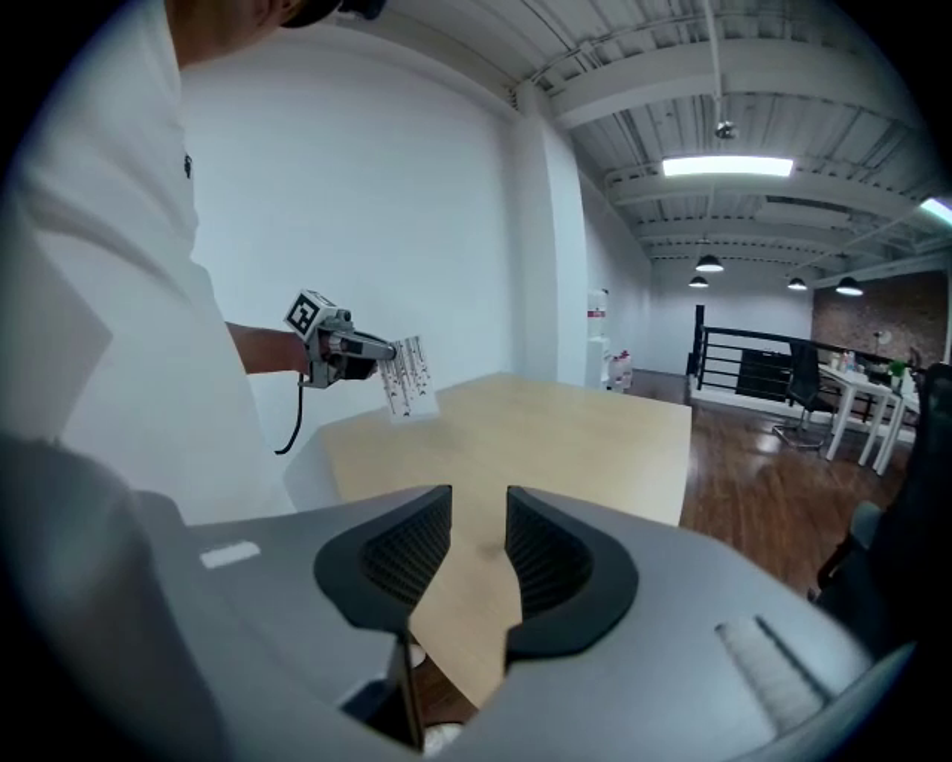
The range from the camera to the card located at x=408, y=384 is 13.8 inches.
